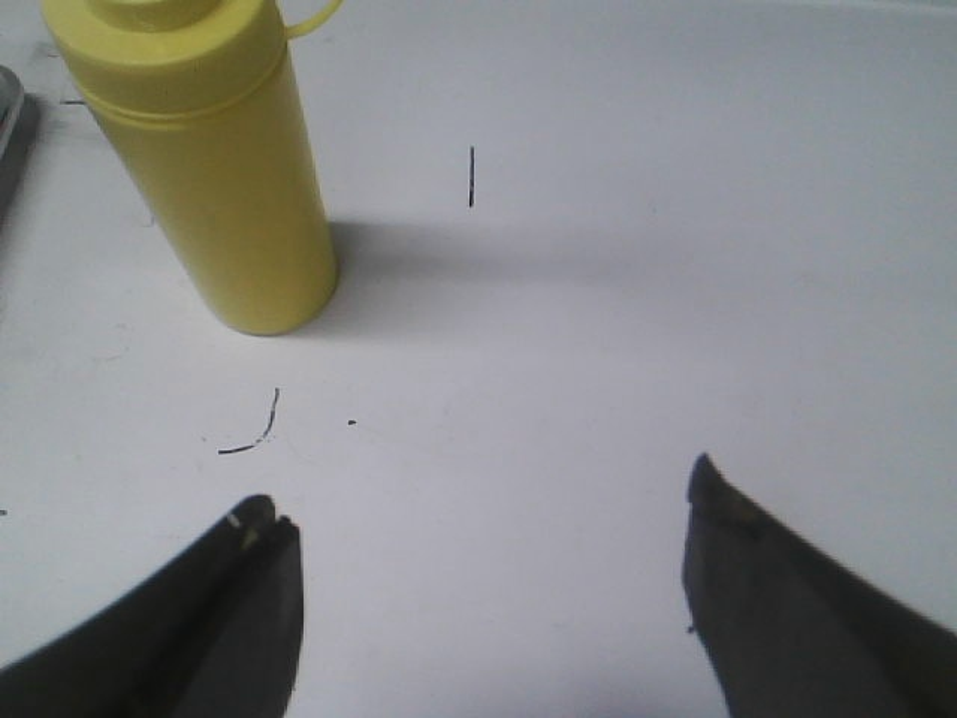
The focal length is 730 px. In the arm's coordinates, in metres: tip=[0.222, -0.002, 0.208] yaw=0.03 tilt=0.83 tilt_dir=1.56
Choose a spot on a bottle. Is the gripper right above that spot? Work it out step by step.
Bottle: pixel (184, 81)
Spot straight below the gripper: (470, 652)
Error right in the picture: about -0.081 m
Error up in the picture: about 0.133 m
Picture right, in the arm's axes = (cos(yaw), sin(yaw)) = (cos(0.03), sin(0.03)) = (1.000, 0.030)
Picture up, in the arm's axes = (-sin(yaw), cos(yaw)) = (-0.030, 1.000)
Move = error right * picture right + error up * picture up = -0.081 * (1.000, 0.030) + 0.133 * (-0.030, 1.000) = (-0.085, 0.131) m
Target = tip + move = (0.222, -0.002) + (-0.085, 0.131) = (0.137, 0.129) m
Distance to move = sqrt((-0.085)^2 + 0.131^2) = 0.156 m
Lined up (within 0.02 m)? 0.156 >= 0.02, so no
